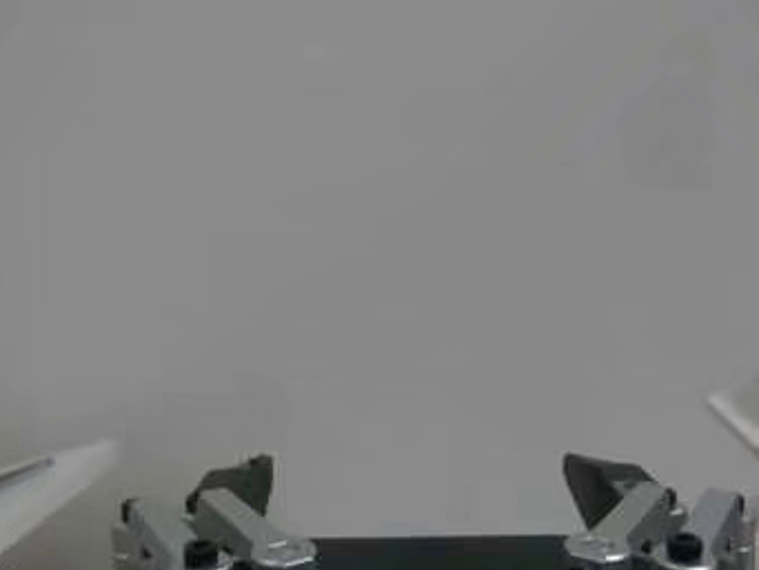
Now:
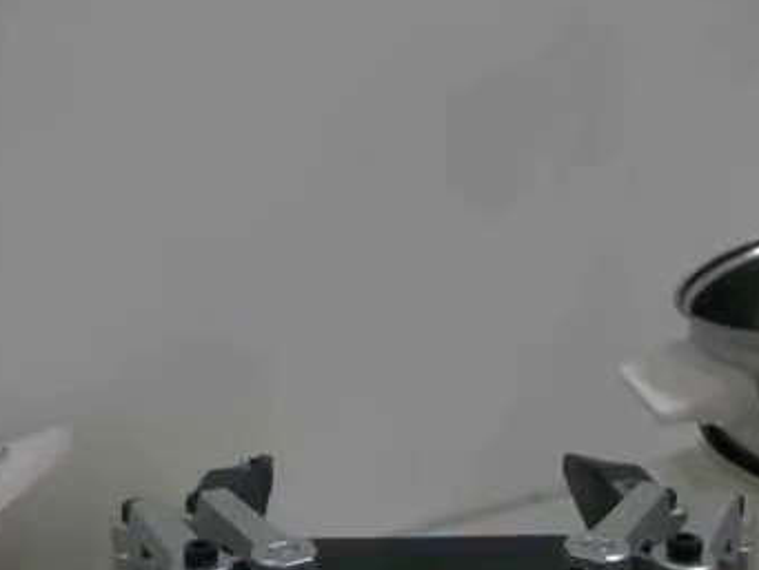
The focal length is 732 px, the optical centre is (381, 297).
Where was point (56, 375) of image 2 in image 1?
[106, 385]
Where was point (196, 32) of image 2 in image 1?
[259, 41]
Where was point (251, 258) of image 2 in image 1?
[307, 272]
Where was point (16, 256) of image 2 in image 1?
[72, 263]
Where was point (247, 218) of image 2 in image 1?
[304, 231]
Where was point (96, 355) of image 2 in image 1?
[146, 367]
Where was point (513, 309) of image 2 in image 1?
[578, 334]
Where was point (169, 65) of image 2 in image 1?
[232, 74]
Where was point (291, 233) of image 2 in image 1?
[348, 248]
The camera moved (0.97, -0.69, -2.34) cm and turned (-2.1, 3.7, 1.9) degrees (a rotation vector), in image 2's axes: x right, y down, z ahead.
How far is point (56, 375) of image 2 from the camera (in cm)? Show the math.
Same point in image 1: (106, 385)
Lens distortion: small
Without the rotation = (106, 385) rotated by (2.1, -3.7, -1.9) degrees = (55, 370)
Shift in y = 370 - 375 = -5 px, too small to triangulate
Depth ≈ 68.2 cm
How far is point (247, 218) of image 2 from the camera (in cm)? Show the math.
Same point in image 1: (304, 231)
Lens distortion: small
Without the rotation = (304, 231) rotated by (2.1, -3.7, -1.9) degrees = (253, 207)
Shift in y = 207 - 218 = -11 px
Pixels from centre = 207 - 297 = -90 px
Depth = (focal length × move down - pixels from centre × move ahead) / shift = (732 × (-0.69) - (-90) × (-2.34)) / (-11) = (-505.08 - 210.6) / (-11) = -715.68 / (-11) = 65.1 cm
